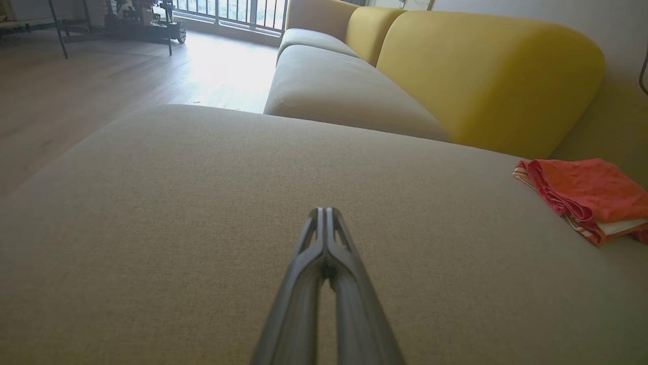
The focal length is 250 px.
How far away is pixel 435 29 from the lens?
1004 mm

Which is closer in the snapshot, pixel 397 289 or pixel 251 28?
pixel 397 289

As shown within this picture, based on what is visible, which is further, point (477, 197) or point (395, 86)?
point (395, 86)

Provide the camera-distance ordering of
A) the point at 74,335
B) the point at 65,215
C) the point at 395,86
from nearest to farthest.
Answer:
the point at 74,335, the point at 65,215, the point at 395,86

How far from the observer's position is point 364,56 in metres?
1.772

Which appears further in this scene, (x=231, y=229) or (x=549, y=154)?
(x=549, y=154)

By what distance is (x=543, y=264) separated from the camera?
0.278 meters

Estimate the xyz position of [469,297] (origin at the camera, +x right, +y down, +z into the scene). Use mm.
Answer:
(138, 115, 229)

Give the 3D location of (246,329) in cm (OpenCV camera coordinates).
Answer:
(-5.4, 11.1, 17.5)

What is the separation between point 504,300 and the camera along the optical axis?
23.4cm

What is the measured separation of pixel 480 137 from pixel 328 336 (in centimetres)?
77.6

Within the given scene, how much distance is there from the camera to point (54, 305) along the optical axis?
0.158m

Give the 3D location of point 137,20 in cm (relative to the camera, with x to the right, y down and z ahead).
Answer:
(-166.0, -138.5, 214.2)

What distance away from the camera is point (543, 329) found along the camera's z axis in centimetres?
22.2

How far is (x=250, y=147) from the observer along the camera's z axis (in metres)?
0.355

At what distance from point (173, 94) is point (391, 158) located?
1440 mm

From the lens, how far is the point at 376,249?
0.248 metres

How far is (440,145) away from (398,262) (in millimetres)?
349

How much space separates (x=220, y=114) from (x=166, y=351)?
1.249 ft

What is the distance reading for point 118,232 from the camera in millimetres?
210

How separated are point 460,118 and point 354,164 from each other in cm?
59.7

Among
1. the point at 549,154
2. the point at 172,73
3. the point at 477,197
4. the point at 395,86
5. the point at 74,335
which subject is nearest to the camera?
the point at 74,335

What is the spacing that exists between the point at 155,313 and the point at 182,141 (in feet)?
0.790
